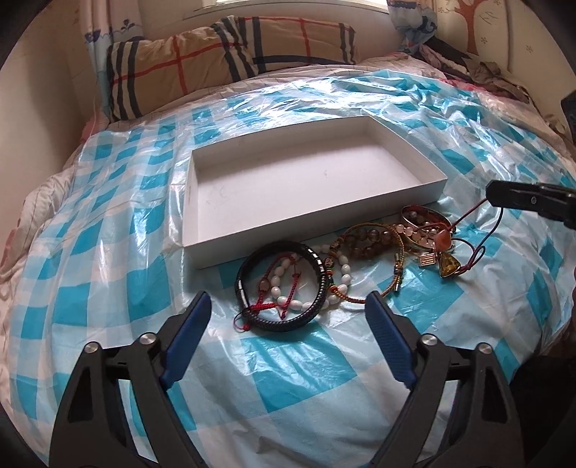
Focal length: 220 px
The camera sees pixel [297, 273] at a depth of 18.5cm.
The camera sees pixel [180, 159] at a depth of 35.2cm.
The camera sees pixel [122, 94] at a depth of 58.1cm.
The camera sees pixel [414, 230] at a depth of 18.6cm.
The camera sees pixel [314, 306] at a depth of 14.8cm.
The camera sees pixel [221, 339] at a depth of 13.8cm.
